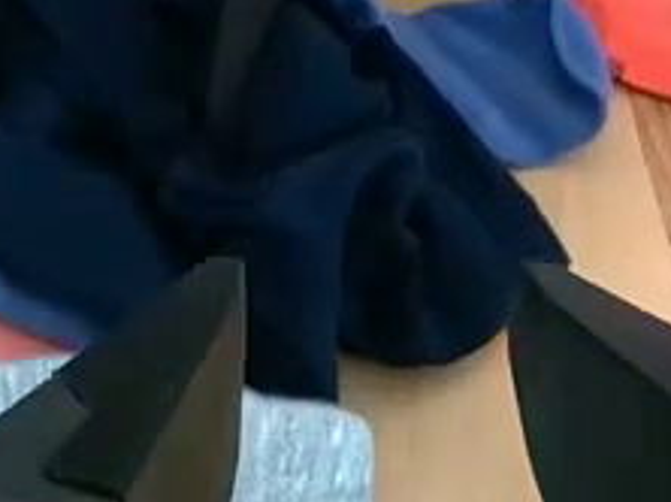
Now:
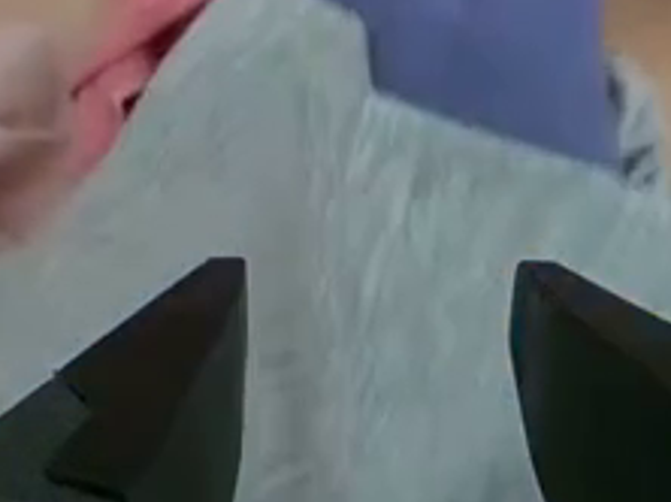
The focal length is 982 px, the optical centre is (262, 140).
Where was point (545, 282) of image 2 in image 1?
on the gripper
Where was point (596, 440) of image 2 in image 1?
on the gripper
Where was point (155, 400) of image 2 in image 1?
on the gripper
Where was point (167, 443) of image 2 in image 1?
on the gripper
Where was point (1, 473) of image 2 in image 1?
on the gripper
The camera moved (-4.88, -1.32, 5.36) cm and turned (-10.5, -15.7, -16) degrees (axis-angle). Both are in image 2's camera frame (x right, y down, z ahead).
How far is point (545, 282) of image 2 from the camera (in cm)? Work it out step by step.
In image 1: it moves with the camera, so can't triangulate
Depth by eye ~ 9.6 cm
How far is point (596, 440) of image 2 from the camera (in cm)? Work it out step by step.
In image 1: it moves with the camera, so can't triangulate
Depth by eye ~ 8.0 cm
